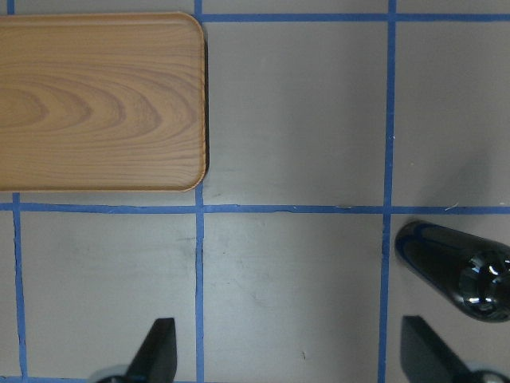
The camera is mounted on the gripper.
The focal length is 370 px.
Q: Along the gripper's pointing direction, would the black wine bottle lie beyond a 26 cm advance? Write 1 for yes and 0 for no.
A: 0
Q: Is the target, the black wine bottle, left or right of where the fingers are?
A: right
